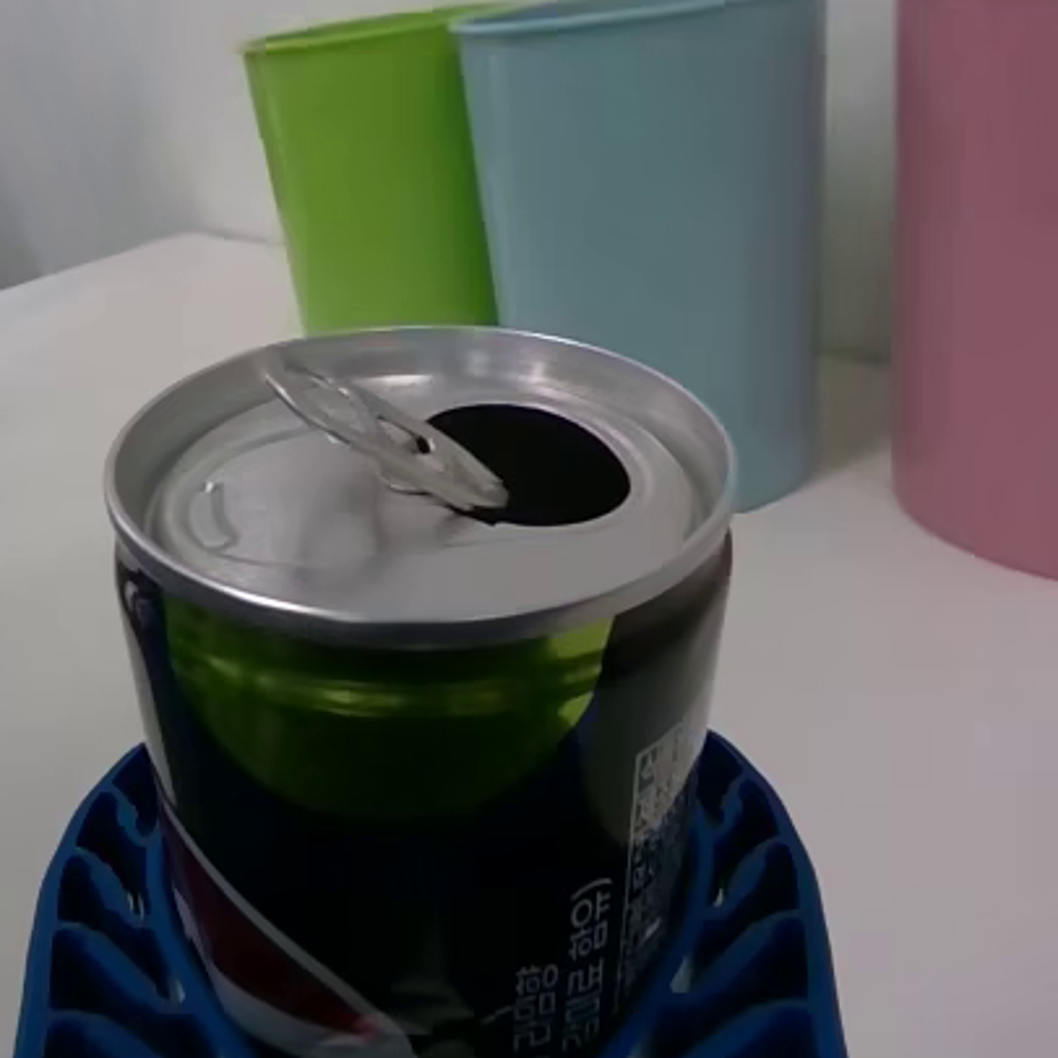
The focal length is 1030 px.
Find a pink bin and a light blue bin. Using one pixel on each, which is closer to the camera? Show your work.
Pink bin: at (978, 61), depth ≈ 34.1 cm
Light blue bin: at (673, 183), depth ≈ 40.3 cm
Compare the depths: 34.1 < 40.3
Closer to the camera: pink bin
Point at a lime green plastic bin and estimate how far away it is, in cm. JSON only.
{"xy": [368, 155], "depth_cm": 51.8}
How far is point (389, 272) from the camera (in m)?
0.545
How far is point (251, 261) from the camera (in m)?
1.030
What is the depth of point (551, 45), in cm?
39.2
